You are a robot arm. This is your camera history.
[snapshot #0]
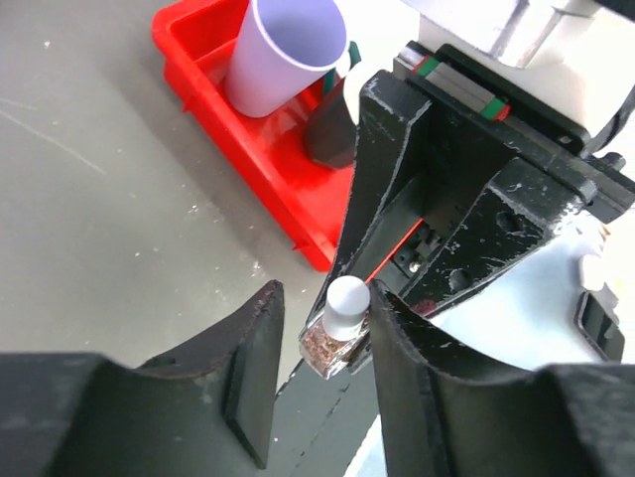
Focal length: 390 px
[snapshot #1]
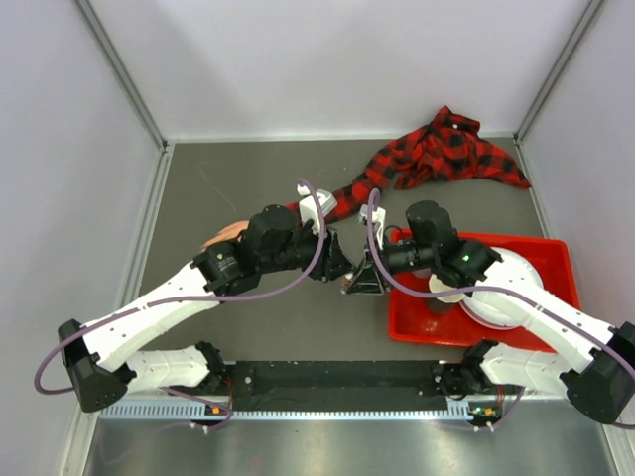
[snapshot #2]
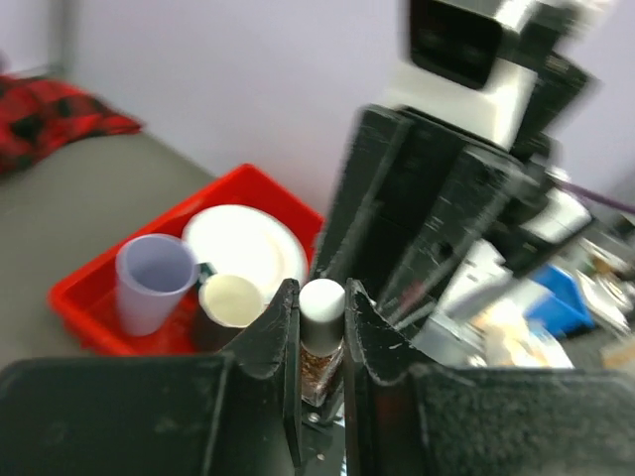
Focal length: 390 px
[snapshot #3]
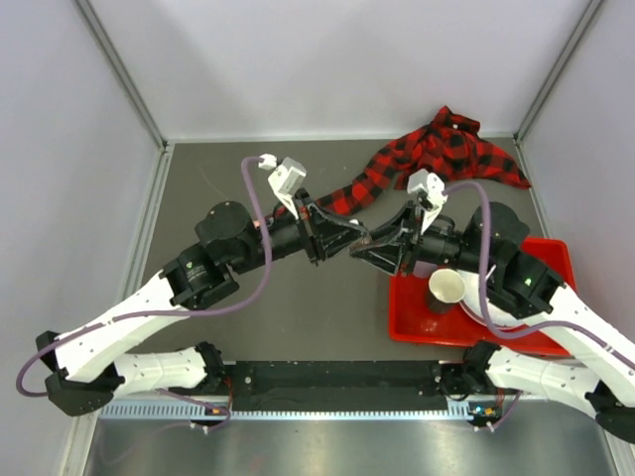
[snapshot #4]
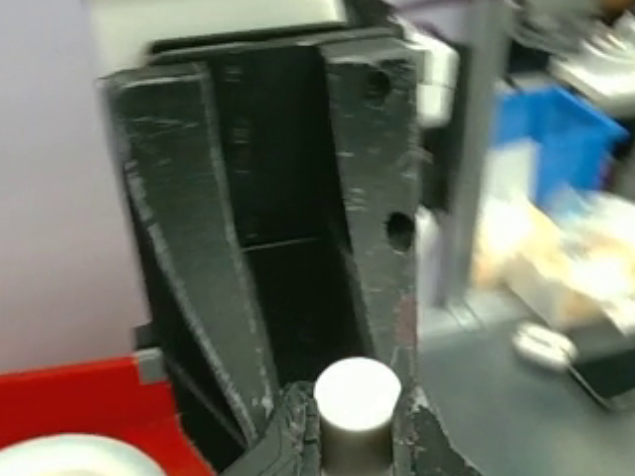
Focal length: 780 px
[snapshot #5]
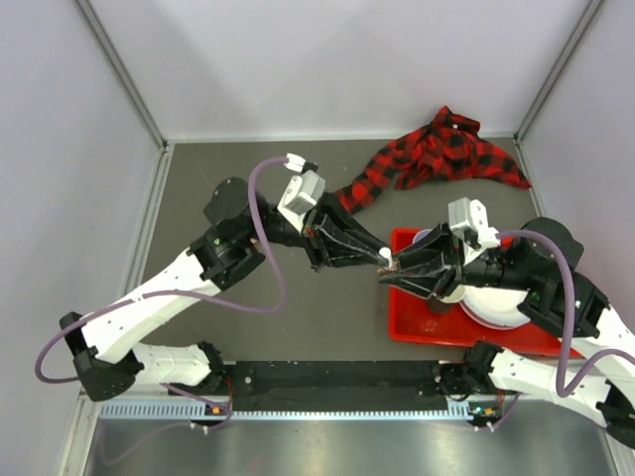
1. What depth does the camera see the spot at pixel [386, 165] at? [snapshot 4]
17.2 cm.
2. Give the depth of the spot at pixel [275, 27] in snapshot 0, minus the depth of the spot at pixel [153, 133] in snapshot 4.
19.3 cm.
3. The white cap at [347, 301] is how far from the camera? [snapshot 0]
13.7 cm.
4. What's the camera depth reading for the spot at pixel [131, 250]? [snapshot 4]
73.7 cm.
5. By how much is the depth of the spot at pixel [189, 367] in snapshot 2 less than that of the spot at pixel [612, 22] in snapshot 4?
130.5 cm.
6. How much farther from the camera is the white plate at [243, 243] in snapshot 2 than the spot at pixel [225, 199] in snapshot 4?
51.6 cm.
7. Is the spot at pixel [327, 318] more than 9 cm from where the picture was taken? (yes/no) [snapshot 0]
Yes.
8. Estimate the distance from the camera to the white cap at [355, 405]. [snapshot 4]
12.6 cm.
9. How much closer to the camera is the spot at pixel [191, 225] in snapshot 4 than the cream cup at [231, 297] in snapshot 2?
34.9 cm.
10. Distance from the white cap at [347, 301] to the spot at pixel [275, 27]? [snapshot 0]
31.3 cm.
